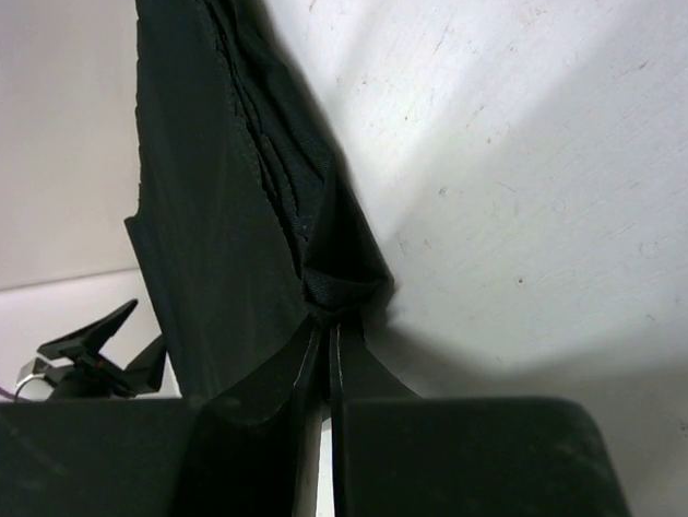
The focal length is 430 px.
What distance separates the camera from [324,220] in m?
0.14

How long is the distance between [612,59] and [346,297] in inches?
3.40

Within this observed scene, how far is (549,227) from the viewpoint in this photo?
0.08 metres

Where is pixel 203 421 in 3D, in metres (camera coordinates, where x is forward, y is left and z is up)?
(0.033, 0.011, -0.012)

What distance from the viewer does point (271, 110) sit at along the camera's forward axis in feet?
0.54

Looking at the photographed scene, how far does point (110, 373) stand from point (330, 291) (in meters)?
0.45

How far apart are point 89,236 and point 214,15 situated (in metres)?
0.69

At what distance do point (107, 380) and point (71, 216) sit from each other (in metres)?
0.34

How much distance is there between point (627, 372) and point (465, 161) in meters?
0.05

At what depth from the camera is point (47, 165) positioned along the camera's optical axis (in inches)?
22.72

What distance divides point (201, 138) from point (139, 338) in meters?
0.74

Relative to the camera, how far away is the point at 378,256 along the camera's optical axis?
136mm

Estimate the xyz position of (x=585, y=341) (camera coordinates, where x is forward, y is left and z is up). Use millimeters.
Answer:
(82, -46, -16)

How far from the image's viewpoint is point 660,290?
0.07m

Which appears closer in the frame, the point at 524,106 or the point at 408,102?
the point at 524,106

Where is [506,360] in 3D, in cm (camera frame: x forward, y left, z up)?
(9.9, -3.8, -2.4)

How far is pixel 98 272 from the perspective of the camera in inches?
34.52

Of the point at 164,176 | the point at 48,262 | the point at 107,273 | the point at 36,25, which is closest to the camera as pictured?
the point at 164,176

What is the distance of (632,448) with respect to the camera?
77mm

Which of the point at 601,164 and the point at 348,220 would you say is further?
the point at 348,220

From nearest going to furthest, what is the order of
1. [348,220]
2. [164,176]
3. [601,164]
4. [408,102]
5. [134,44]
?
[601,164] → [408,102] → [348,220] → [164,176] → [134,44]

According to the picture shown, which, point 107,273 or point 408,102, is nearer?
point 408,102

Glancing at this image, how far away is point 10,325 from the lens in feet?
2.59
